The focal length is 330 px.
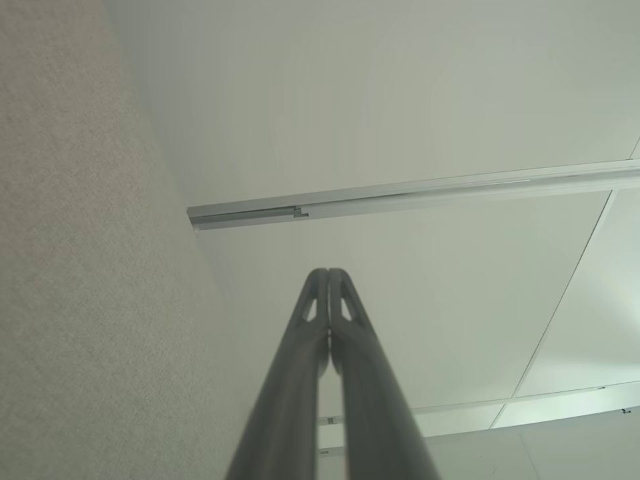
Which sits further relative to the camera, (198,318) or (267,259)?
(267,259)

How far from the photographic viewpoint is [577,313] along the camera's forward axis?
0.96 metres

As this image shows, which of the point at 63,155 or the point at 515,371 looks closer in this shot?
the point at 63,155

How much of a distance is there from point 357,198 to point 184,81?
0.40 meters

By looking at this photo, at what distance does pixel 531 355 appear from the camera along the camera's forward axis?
1.08 metres

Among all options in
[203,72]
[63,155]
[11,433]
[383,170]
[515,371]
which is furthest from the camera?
[515,371]

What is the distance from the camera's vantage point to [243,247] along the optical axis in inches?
31.85

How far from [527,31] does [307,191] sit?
1.628ft

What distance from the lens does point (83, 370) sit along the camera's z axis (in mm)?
196

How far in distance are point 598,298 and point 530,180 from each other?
0.53 meters

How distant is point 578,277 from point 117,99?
1113mm

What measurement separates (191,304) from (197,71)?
1.373ft

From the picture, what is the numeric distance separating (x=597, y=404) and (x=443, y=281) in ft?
3.78

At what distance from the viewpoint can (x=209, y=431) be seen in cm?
36.0

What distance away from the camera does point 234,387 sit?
47.7cm

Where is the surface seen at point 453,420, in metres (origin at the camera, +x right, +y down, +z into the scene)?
(0.567, 0.765, 1.295)

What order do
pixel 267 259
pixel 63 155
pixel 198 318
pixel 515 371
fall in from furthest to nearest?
pixel 515 371, pixel 267 259, pixel 198 318, pixel 63 155

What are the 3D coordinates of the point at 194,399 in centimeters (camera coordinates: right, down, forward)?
(-13.1, 16.7, 33.4)

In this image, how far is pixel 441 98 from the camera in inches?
24.28

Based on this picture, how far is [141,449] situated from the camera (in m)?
0.24

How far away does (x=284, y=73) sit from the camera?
1.907 ft

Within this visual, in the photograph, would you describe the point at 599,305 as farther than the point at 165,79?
Yes

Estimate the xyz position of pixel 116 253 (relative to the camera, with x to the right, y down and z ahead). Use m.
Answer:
(-0.151, 0.011, 0.246)
